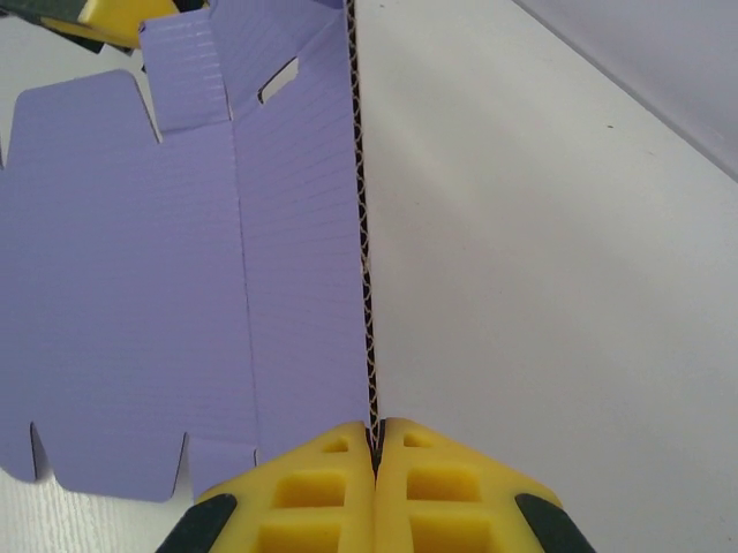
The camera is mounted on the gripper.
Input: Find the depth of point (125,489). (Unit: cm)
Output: 22.0 cm
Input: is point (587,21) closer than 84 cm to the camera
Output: yep
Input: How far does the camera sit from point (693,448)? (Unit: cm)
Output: 26.3 cm
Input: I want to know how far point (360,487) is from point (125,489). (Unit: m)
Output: 0.209 m
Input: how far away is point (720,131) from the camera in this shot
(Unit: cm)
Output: 38.5 cm
